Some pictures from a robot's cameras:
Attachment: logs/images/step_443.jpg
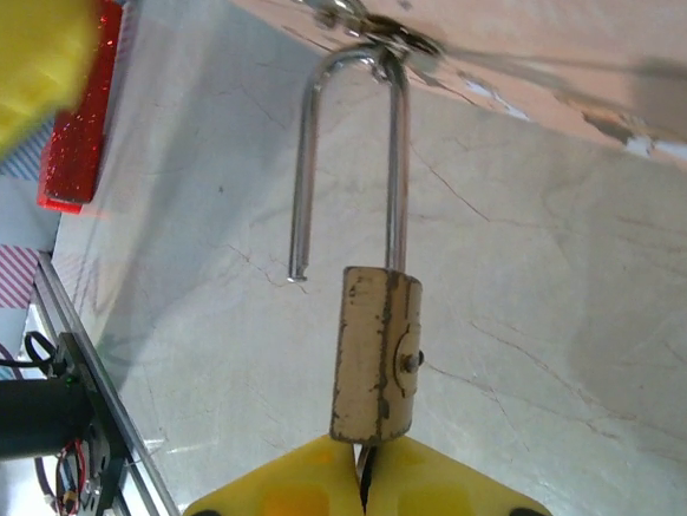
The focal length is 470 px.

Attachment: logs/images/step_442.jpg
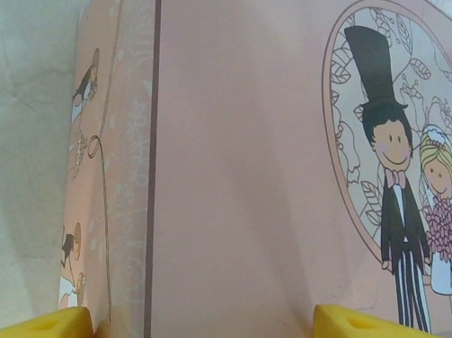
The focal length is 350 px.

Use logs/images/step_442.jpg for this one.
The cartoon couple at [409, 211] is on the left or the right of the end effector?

Right

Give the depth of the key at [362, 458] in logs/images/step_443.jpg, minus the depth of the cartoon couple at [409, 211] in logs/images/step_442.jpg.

-5.7 cm

